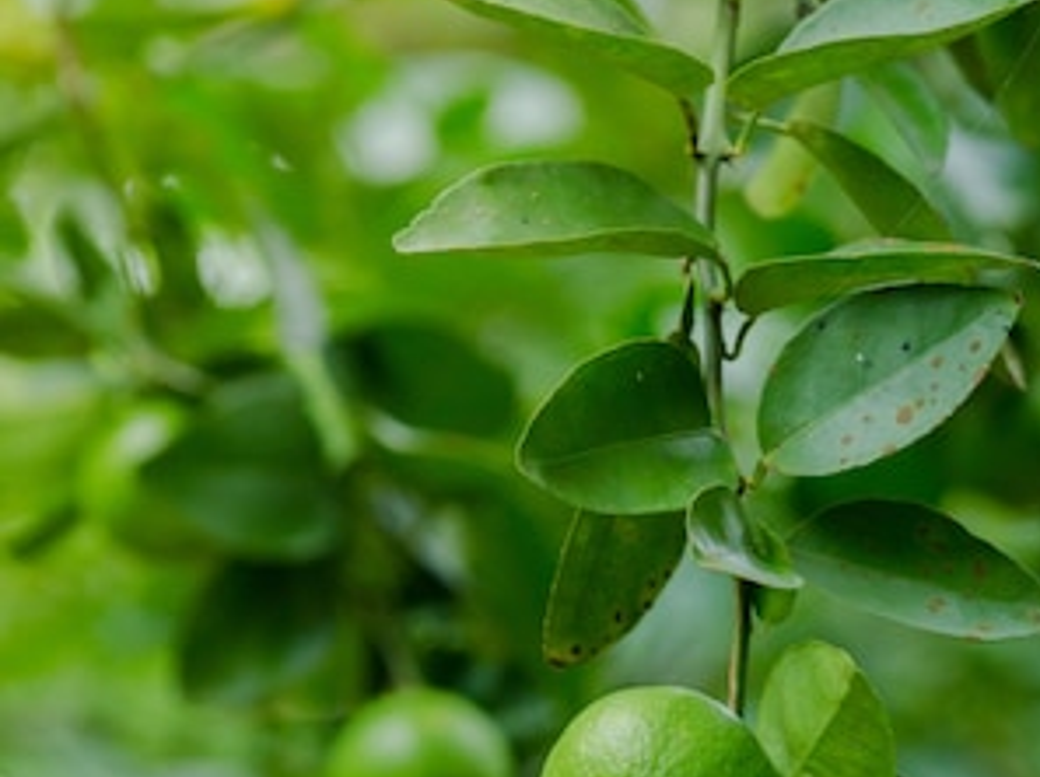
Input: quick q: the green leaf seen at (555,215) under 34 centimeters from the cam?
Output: no
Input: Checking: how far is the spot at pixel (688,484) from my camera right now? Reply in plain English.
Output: The depth is 77.9 centimeters.
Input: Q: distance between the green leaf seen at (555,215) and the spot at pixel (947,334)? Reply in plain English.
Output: 7.7 centimeters or so.
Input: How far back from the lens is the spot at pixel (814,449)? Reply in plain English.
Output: 79.4 centimeters, roughly.
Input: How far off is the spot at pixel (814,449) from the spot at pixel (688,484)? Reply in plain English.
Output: Straight line: 2.9 centimeters.
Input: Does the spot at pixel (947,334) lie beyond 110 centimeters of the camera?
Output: no
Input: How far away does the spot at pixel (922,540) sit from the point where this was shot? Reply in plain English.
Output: The depth is 79.5 centimeters.
